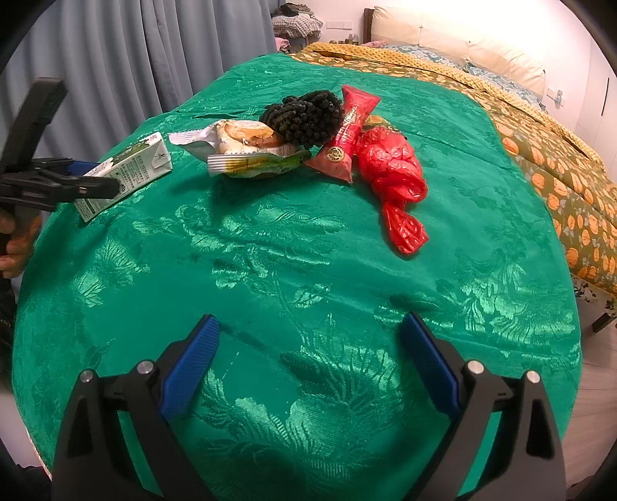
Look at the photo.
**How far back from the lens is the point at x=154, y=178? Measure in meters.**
0.202 m

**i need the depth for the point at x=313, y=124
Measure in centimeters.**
14.6 cm

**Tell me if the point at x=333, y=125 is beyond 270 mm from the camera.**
no

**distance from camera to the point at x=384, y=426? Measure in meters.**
0.081 m

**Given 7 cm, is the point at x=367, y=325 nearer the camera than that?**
no

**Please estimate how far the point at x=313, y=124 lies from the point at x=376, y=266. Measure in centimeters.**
10.3 cm

